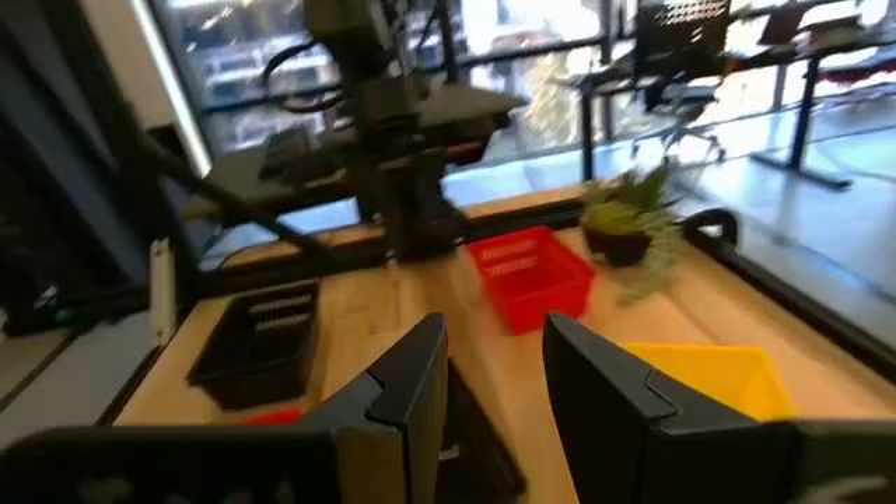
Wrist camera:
Q: Please estimate the fingertips' distance from the yellow basket at <730, 371>.
[A] 0.333m
[B] 0.205m
[C] 0.078m
[D] 0.126m
A: A
Q: Please estimate the fingertips' distance from the black basket at <249, 370>.
[A] 0.271m
[B] 0.392m
A: B
